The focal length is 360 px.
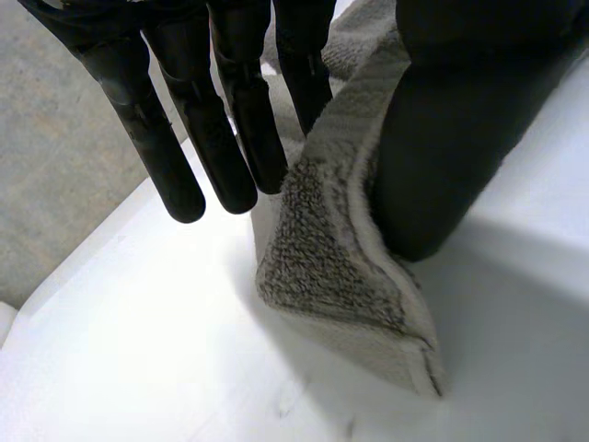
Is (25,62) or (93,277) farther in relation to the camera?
(25,62)

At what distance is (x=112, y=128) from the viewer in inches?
22.70

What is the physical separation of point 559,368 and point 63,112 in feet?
2.13

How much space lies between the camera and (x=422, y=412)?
0.333 feet

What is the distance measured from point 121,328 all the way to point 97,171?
411 mm

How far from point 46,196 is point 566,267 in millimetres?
658

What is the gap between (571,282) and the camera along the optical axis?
0.10 metres

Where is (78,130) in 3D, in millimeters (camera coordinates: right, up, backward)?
(-336, 146, -556)

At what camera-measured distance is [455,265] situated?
4.91 inches

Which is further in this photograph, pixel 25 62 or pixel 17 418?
pixel 25 62

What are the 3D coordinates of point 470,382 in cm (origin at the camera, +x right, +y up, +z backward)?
(4.9, -4.4, -9.9)

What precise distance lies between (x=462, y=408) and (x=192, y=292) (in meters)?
0.17

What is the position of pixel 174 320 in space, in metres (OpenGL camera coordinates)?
(-0.073, -0.058, -0.217)

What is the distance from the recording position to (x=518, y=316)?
0.10 metres

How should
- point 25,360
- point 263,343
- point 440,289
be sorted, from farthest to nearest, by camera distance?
point 25,360
point 263,343
point 440,289

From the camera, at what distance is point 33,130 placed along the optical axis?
1.744 feet

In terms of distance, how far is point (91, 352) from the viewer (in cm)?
26.5

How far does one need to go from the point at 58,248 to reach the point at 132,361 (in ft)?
1.56

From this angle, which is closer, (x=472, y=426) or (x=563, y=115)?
(x=472, y=426)

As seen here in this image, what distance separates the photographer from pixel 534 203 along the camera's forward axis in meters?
0.12

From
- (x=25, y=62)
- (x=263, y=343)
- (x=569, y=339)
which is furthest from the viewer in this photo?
(x=25, y=62)

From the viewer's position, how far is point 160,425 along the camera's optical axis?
0.16 meters

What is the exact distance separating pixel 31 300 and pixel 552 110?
0.67 meters
